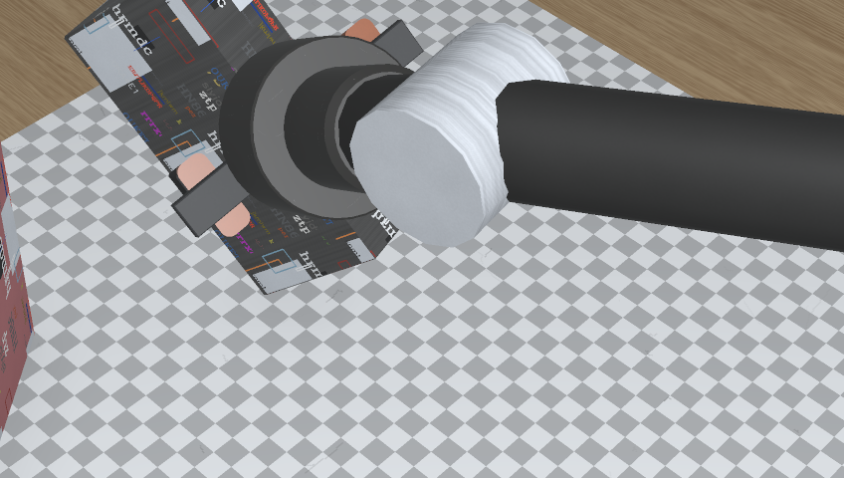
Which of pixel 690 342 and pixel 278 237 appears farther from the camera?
pixel 690 342

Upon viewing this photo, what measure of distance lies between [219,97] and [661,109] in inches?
11.98

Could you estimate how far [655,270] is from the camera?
897mm

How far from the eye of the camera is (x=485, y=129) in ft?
1.730

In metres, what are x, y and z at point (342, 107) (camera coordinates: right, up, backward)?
(-0.029, 0.048, -0.614)

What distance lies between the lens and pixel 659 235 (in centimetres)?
91.6

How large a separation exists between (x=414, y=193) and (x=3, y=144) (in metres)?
0.461

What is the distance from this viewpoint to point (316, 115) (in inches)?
24.62

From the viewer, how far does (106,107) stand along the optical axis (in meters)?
0.967

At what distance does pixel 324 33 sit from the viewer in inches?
40.32

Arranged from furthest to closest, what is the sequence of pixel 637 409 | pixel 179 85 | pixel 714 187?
pixel 637 409
pixel 179 85
pixel 714 187

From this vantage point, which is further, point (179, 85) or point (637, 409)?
point (637, 409)

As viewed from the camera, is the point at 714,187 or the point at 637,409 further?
the point at 637,409

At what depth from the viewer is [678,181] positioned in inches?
19.91

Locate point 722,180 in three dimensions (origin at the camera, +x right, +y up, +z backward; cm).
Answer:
(9.0, 1.7, -50.0)

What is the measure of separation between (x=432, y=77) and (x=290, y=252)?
0.288 m

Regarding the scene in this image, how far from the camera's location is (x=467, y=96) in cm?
53.1

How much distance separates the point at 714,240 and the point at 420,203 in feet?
1.322

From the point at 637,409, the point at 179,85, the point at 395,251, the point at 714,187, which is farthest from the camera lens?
the point at 395,251

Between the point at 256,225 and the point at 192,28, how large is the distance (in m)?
0.111

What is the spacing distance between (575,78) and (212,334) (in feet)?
0.956

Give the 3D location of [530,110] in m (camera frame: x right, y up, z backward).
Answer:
(0.034, 0.041, -0.528)

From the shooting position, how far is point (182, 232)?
0.900 meters
